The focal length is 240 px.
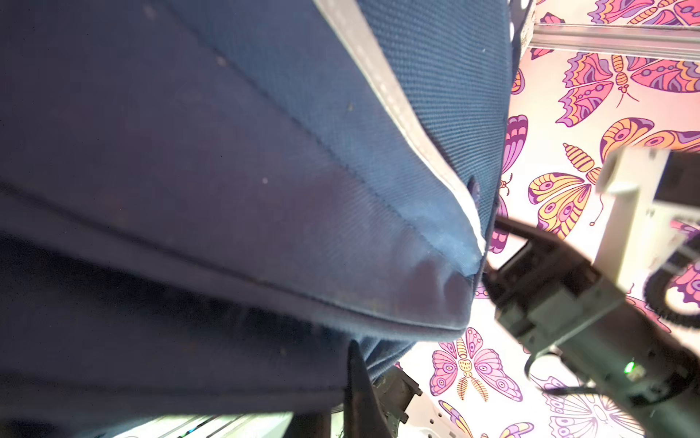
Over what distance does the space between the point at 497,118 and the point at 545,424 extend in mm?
754

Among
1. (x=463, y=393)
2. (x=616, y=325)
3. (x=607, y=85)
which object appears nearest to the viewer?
(x=616, y=325)

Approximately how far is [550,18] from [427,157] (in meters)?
0.786

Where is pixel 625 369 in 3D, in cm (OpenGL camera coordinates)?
(18.1, -9.0, -15.4)

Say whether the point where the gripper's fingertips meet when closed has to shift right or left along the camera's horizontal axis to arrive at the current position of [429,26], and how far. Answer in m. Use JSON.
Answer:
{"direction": "right", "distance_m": 0.025}

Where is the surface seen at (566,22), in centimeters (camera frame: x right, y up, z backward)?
(52.6, 40.7, -56.0)

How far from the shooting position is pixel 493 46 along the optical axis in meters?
0.094

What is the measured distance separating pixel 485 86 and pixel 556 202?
653mm

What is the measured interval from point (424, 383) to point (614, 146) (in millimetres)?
702

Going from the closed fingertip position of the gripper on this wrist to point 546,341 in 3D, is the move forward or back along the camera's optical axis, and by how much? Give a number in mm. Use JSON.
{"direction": "forward", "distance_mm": 69}

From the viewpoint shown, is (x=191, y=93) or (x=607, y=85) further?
(x=607, y=85)

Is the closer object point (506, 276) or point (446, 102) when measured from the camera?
point (446, 102)

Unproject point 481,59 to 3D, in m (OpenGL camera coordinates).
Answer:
(0.053, 0.053, -0.089)

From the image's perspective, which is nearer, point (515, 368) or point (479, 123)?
point (479, 123)

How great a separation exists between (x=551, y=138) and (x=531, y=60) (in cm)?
20.0

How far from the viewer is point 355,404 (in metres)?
0.063

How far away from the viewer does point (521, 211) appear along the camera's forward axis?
0.605 metres

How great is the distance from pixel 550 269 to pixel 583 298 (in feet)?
0.077

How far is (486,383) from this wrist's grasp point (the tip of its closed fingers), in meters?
0.733

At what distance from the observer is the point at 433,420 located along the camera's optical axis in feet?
1.299

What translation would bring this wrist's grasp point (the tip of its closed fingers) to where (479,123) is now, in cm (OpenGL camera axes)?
(6.2, 8.7, -1.1)

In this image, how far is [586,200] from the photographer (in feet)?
1.775

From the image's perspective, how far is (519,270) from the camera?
0.189 m

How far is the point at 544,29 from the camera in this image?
0.586 meters

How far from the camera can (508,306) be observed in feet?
0.586

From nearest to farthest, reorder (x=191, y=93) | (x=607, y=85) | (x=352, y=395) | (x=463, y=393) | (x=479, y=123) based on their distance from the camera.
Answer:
(x=191, y=93)
(x=352, y=395)
(x=479, y=123)
(x=607, y=85)
(x=463, y=393)

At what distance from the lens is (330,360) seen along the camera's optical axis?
0.078 meters
